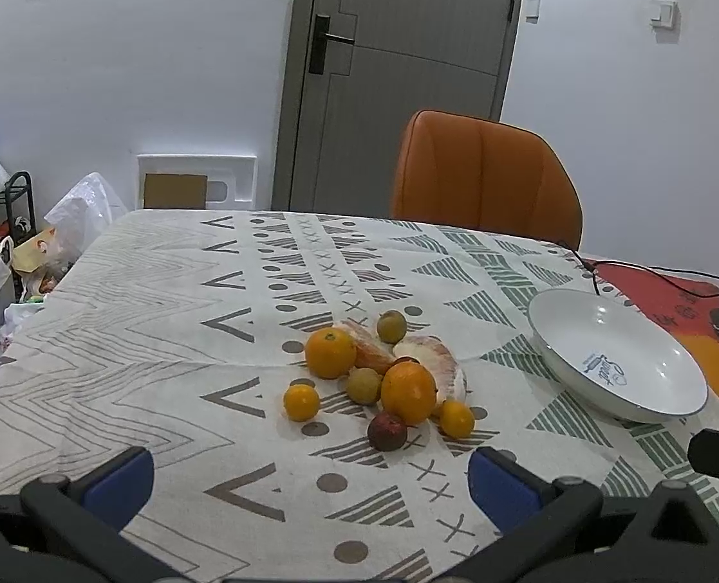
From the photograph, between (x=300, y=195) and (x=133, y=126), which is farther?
(x=300, y=195)

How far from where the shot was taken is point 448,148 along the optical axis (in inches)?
37.14

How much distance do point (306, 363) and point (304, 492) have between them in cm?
11.7

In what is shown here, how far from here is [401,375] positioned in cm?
32.0

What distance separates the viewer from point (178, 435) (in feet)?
0.901

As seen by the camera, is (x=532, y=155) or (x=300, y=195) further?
(x=300, y=195)

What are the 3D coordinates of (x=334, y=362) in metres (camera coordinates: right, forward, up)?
(-0.018, 0.350, -0.052)

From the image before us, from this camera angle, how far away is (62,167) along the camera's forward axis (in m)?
1.590

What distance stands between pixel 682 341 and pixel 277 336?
0.555 m

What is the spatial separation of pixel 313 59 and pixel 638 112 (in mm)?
1144

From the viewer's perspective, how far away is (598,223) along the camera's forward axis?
53.40 inches

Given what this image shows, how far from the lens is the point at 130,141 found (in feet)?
5.340

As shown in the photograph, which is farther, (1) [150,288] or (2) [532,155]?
(2) [532,155]

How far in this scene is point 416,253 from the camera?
607 millimetres

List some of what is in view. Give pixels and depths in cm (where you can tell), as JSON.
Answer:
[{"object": "patterned tablecloth", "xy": [162, 319], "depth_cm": 38.0}, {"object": "cable", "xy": [640, 271]}, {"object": "dark red plum", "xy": [387, 432], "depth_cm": 29.8}, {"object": "orange chair", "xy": [485, 177], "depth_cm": 101.4}, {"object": "empty white bowl", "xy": [658, 359], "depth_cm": 44.5}]

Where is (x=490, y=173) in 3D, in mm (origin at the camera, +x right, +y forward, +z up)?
(292, 1013, 262)

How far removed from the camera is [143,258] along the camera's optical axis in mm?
486

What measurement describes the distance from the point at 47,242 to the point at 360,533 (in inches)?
69.11
